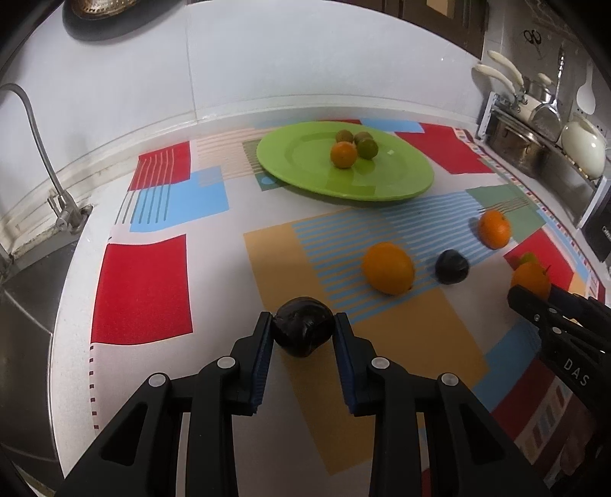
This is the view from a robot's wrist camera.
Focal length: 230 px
Seen from the camera, the patterned cloth seen at x=141, y=287 lies at a depth of 5.9 inches.
The span of the dark plum seen at x=304, y=331 from edge to edge is 1.2 inches.
In this image, the depth of the dark plum seen at x=304, y=331 is roughly 4.0 inches.
